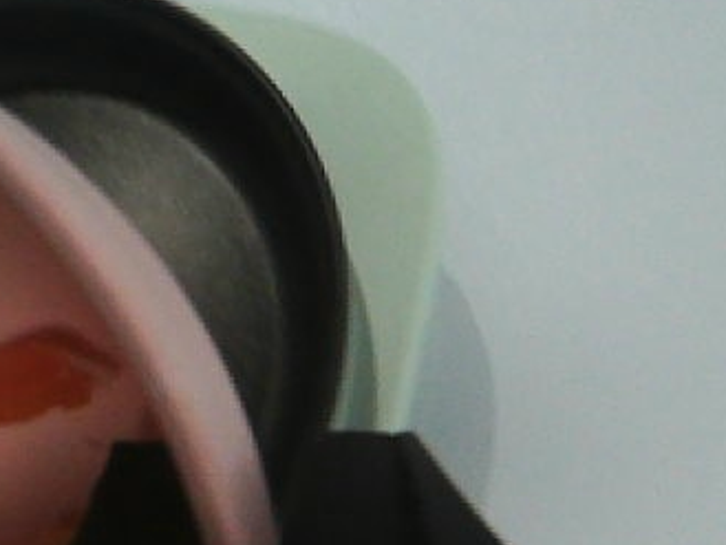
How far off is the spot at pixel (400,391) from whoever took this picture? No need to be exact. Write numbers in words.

Two hundred thirty-two millimetres

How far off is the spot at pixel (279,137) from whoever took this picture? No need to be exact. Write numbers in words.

Two hundred thirty millimetres

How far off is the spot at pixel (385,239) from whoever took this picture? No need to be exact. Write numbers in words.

Two hundred forty-one millimetres

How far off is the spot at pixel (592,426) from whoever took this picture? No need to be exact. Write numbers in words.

Two hundred eighty-six millimetres

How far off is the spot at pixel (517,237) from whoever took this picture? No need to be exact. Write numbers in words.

Three hundred six millimetres

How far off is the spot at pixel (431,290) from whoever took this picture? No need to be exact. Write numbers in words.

Two hundred forty-one millimetres

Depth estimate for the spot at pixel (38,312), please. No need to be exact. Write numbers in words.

One hundred thirty-four millimetres

